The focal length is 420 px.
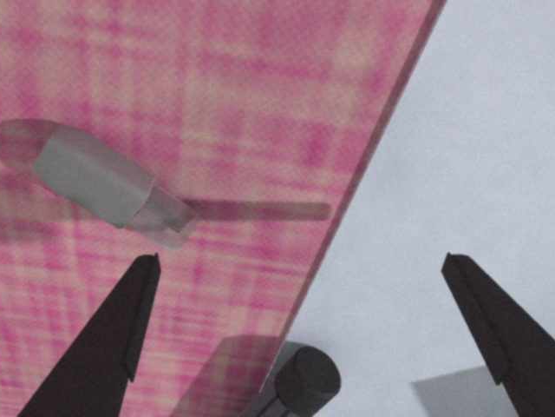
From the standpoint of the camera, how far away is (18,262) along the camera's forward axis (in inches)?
4.94

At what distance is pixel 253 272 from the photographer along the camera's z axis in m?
0.13

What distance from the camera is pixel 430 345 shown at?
15.0 centimetres

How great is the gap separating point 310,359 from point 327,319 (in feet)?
0.05

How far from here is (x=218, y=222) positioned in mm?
118

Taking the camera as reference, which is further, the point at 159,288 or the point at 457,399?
the point at 457,399

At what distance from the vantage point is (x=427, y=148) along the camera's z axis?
0.10 meters

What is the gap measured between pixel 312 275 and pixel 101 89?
0.08m

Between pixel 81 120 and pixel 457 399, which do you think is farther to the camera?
pixel 457 399

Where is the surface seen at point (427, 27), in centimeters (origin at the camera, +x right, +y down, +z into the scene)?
(3.1, -3.7, 9.0)

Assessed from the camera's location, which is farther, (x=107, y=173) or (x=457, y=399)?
(x=457, y=399)

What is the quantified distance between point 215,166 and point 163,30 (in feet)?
0.11

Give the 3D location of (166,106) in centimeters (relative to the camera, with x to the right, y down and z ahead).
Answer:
(-2.6, -2.4, 9.8)

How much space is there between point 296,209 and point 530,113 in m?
0.06

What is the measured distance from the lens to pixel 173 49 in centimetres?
9.0

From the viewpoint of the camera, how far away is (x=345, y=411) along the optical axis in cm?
17.5

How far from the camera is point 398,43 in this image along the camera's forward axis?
9.2 centimetres

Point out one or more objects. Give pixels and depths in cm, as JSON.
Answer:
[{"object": "plug", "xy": [114, 188], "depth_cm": 9.7}]
